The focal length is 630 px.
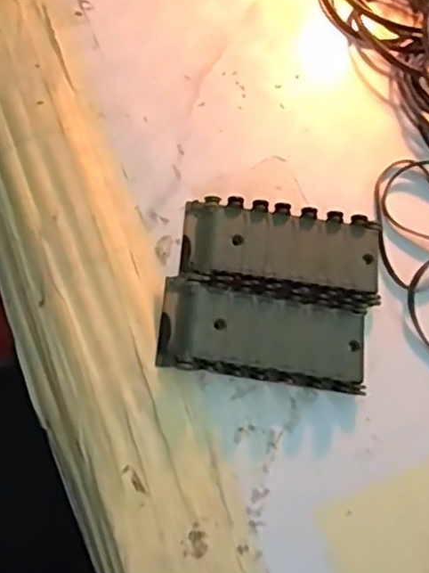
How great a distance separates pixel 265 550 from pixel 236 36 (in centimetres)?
26.4

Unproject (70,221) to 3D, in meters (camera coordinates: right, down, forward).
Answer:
(-0.072, -0.033, 0.305)

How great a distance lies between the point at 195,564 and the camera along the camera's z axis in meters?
0.292

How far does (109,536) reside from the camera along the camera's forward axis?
0.289 m

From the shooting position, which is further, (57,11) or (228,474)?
(57,11)

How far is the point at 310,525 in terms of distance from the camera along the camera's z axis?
0.305 meters

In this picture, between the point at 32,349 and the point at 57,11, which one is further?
the point at 57,11

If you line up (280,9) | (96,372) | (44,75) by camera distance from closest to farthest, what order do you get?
(96,372) → (44,75) → (280,9)

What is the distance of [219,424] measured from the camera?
0.306 m

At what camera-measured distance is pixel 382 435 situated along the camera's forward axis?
319mm

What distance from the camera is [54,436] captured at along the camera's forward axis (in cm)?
29.8

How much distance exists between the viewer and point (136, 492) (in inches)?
11.48

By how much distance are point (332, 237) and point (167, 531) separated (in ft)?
0.518

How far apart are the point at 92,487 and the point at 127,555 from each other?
0.032m

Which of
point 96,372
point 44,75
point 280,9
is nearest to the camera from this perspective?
point 96,372

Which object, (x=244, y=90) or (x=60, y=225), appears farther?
(x=244, y=90)

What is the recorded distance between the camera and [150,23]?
344mm

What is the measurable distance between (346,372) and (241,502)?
7.6 centimetres

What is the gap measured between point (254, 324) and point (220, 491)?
3.01 inches

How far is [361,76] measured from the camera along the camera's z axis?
360mm

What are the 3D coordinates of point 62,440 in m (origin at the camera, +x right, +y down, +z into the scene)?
(-0.072, 0.071, 0.296)

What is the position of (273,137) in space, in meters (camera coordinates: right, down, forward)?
(0.031, -0.082, 0.341)
